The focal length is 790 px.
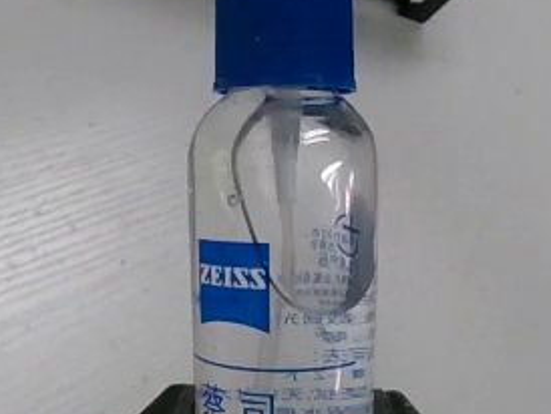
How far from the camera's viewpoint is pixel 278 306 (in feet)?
0.386

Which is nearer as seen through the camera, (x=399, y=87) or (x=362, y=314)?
(x=362, y=314)

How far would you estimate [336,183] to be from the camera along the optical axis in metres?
0.120

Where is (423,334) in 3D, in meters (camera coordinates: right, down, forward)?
(0.076, 0.066, 0.398)

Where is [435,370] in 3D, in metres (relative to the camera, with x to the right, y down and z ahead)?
(0.082, 0.084, 0.392)

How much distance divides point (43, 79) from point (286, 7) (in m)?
0.253

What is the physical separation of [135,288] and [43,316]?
4.1 centimetres

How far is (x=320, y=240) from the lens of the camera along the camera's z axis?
0.118 m

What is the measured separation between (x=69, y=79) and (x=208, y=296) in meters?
0.257

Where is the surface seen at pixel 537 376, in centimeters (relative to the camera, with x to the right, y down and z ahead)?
(14.8, 9.5, 42.7)

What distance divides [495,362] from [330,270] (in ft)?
1.067

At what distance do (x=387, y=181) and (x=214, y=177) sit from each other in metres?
0.316

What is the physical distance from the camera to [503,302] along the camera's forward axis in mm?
437

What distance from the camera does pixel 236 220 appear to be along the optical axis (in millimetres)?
118

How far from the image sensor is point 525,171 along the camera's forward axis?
49.4 cm

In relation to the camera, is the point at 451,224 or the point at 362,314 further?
the point at 451,224

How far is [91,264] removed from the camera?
1.068ft

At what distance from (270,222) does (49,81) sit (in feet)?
0.852

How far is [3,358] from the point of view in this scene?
292mm

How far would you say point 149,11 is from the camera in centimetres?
39.6
